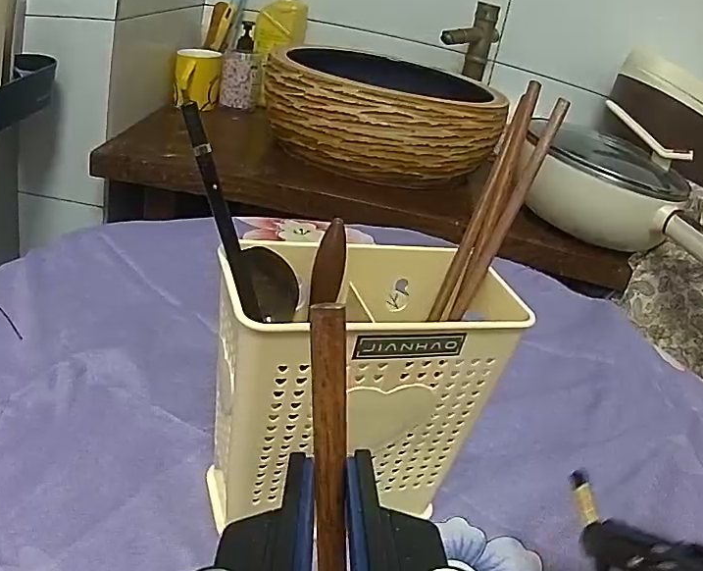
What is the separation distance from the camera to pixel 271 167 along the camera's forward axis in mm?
836

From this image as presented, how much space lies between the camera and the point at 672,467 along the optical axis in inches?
16.38

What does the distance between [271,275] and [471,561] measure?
0.675ft

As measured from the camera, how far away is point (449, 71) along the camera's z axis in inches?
44.71

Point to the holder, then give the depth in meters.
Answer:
[375, 380], 0.263 meters

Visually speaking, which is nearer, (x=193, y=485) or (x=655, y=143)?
(x=193, y=485)

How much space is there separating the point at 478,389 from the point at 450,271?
6.8cm

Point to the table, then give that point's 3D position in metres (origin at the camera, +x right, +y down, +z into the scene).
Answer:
(22, 439), at (-0.205, 0.094, 0.326)

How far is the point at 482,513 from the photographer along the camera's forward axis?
0.361 m

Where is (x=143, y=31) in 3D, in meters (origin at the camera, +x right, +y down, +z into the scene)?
(-0.326, -0.406, 0.855)

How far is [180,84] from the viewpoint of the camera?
99.5 centimetres

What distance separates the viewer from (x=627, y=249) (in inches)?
31.85

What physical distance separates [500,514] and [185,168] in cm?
61.9

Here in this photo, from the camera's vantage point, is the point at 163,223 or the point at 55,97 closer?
the point at 163,223

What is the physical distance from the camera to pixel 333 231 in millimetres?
286

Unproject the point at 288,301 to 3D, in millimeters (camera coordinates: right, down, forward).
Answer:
(-31, 8, 292)

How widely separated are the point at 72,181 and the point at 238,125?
0.294m

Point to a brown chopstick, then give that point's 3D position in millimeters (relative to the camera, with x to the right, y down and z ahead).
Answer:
(330, 439), at (-4, 31, 118)

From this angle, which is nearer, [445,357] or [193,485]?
[445,357]

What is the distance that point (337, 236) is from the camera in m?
0.286
